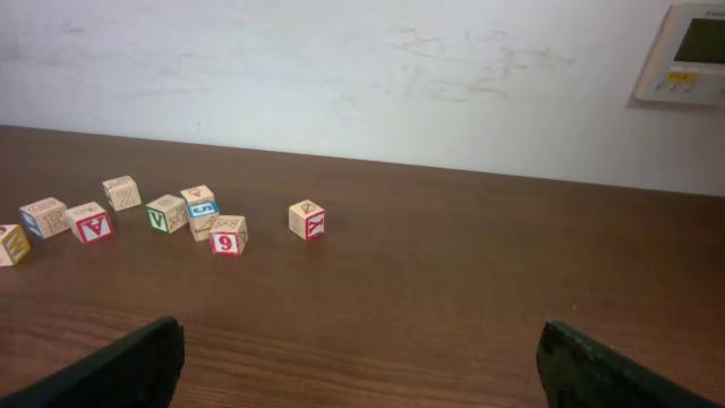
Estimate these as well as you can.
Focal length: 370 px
What distance is there between the white wall at pixel (x=363, y=78) and the small wall panel at pixel (x=689, y=51)? Report lengths in mm.
Answer:
450
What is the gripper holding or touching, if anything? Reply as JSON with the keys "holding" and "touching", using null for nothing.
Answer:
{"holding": null, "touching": null}
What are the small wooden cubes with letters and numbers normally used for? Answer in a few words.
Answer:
Children's play and learning letters
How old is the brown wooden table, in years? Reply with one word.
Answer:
Unknown
which one closer to camera, the red-faced block at pixel (x=306, y=219) or the small wall panel at pixel (x=689, y=51)?
Answer:
red-faced block
